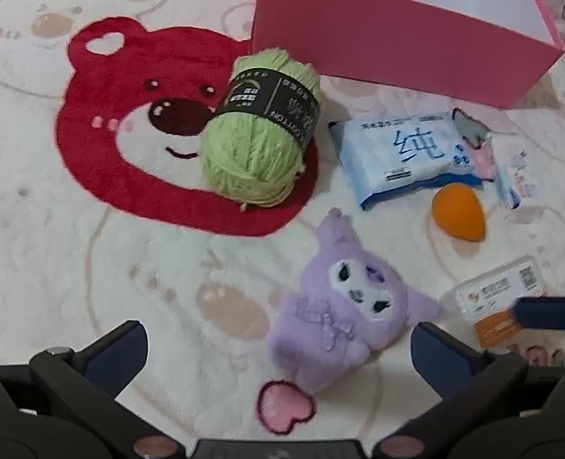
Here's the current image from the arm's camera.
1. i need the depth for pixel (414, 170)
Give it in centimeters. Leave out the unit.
33
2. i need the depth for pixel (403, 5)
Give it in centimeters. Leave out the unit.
28
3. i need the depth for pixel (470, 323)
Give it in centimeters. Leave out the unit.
28
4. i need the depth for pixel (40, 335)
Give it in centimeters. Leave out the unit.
25
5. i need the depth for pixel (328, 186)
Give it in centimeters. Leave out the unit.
33
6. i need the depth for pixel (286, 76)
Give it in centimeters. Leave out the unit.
28
